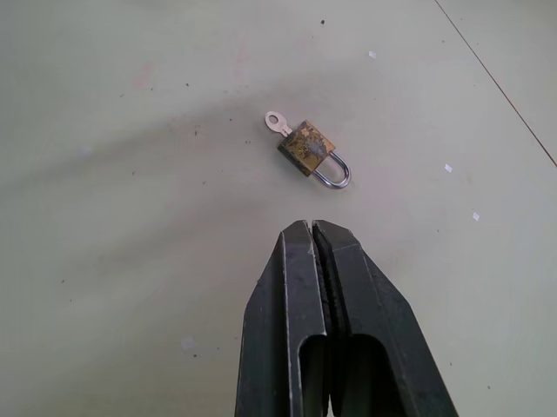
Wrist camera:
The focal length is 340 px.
Input: How much distance separates the camera from the point at <314, 286>, in centimetres? No need to be exact.
Output: 7 cm
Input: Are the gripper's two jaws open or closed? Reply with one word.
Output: Closed
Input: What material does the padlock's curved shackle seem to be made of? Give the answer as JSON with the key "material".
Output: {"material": "metal"}
Input: distance camera the point at <317, 268>
(in centimetres) No need to be exact.
Output: 7 cm
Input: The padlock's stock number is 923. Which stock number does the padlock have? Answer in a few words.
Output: Stock number 923
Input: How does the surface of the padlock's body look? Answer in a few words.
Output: Worn, with dark blotchy patches
